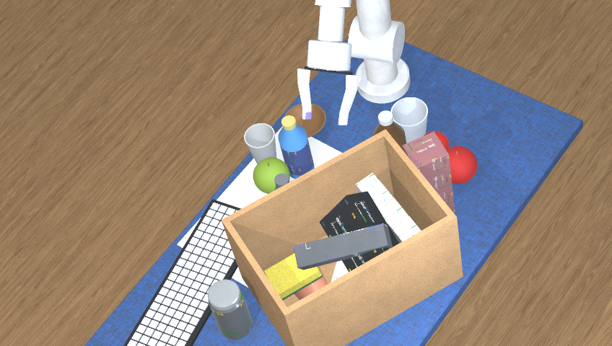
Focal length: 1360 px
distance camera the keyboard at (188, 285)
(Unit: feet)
9.3ft.

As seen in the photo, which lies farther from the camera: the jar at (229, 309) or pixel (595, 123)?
Pixel (595, 123).

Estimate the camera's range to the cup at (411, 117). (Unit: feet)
9.8ft.

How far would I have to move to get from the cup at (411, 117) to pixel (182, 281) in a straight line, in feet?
2.0ft.

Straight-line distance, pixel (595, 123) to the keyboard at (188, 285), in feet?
5.2ft.

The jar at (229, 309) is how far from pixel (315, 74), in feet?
5.4ft.

